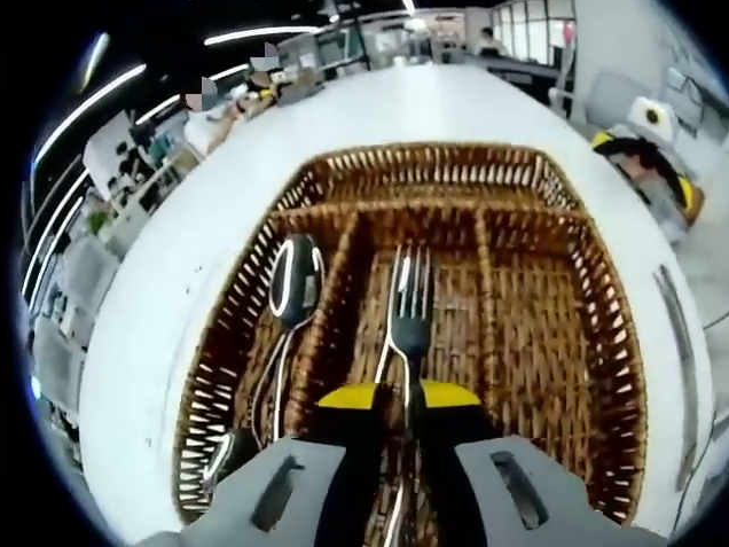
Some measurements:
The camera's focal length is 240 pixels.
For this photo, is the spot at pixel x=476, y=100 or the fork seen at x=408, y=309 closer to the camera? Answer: The fork seen at x=408, y=309.
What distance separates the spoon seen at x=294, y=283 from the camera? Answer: 15.6 centimetres.
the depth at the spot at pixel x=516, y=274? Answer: 14.9 centimetres.
